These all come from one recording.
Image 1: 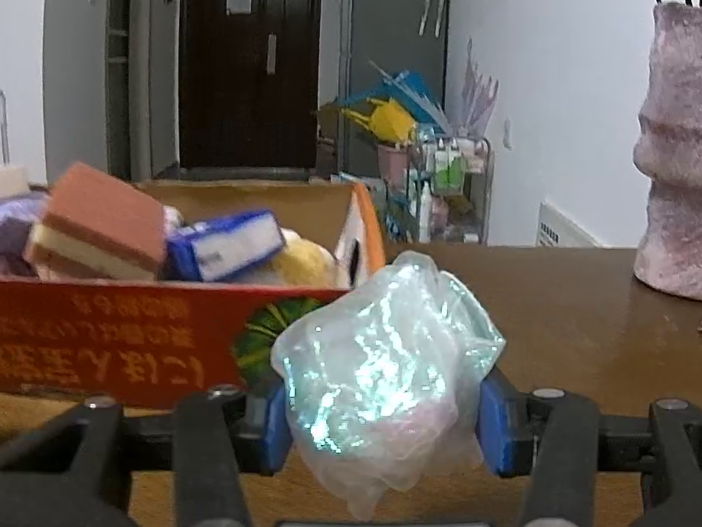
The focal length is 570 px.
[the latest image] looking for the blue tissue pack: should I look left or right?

Left

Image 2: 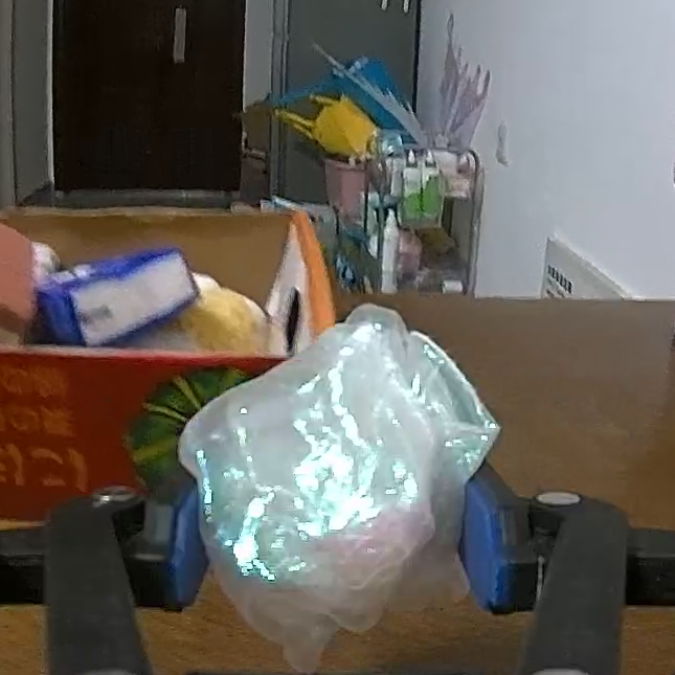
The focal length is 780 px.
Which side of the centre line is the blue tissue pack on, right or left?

Left

